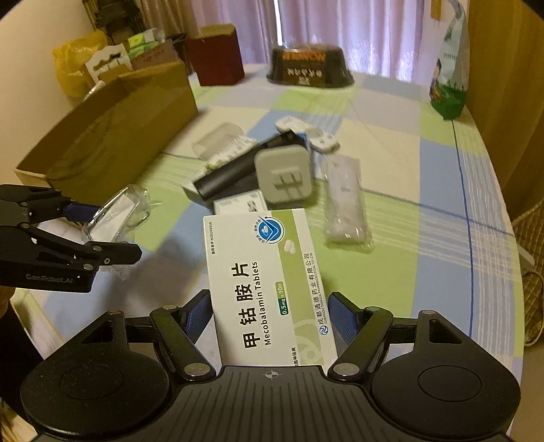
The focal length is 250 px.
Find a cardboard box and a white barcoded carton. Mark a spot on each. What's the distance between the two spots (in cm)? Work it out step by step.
Cardboard box: pixel (106, 141), depth ≈ 29.6 cm
White barcoded carton: pixel (271, 313), depth ≈ 12.8 cm
Gap across the image ≈ 29.9 cm
Depth gap = 29.6 − 12.8 = 16.8 cm
Total distance = √(gap across the image² + depth gap²) = √(29.9² + 16.8²) = 34.3 cm
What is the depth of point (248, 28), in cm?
120.4
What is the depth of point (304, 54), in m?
0.455
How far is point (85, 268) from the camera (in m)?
0.130
